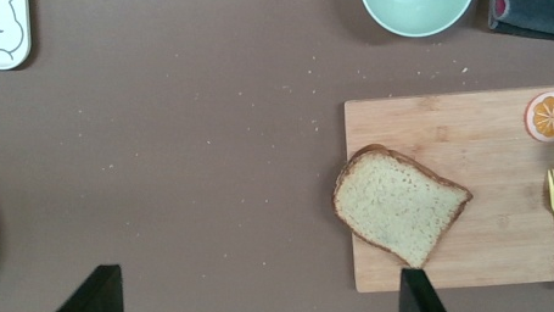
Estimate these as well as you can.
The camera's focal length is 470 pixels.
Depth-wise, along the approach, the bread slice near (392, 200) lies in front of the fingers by 37.0 centimetres.
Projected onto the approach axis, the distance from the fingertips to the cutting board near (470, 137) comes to 37.8 centimetres.
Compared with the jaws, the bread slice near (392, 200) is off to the right.
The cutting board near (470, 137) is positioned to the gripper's right.
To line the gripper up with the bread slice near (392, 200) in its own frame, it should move 12.5 centimetres to the right and 9.0 centimetres down.
